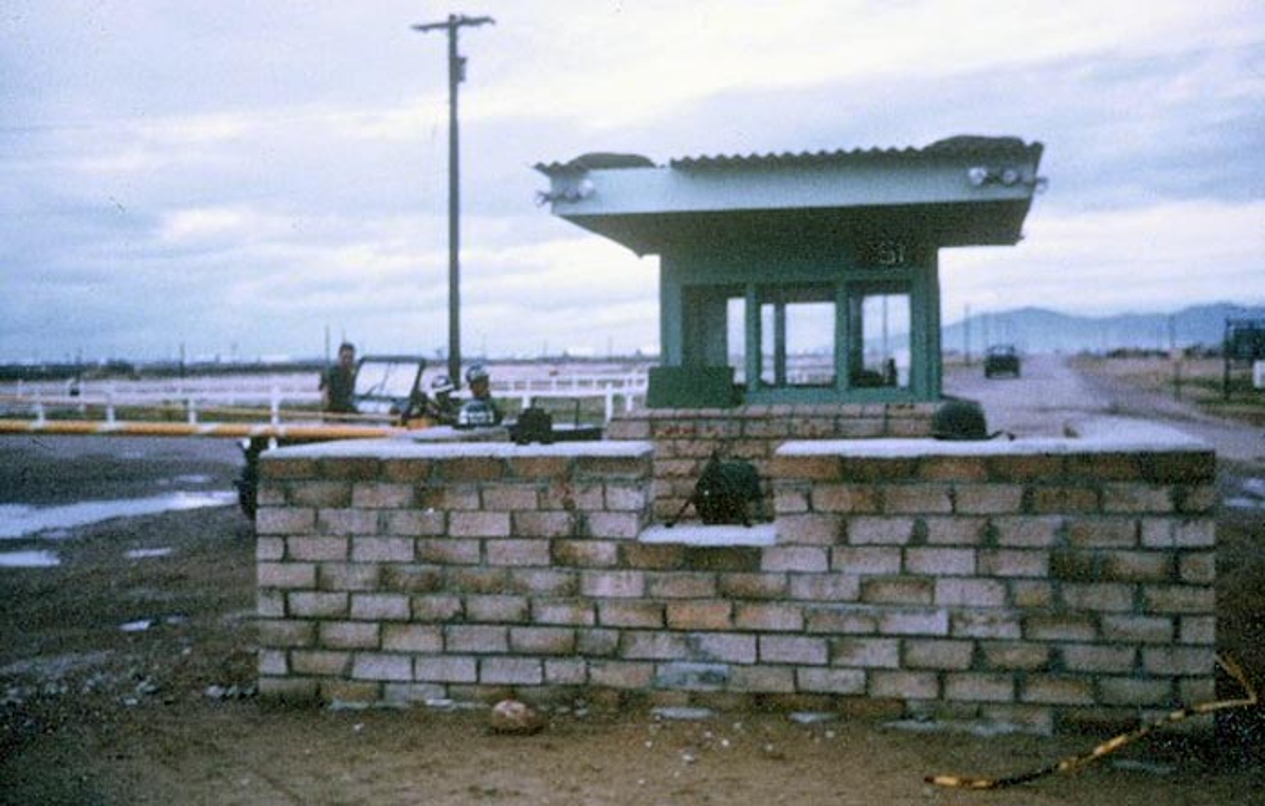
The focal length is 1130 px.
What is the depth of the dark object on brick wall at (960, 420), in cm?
646.5
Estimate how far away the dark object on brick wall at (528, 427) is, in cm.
727.3
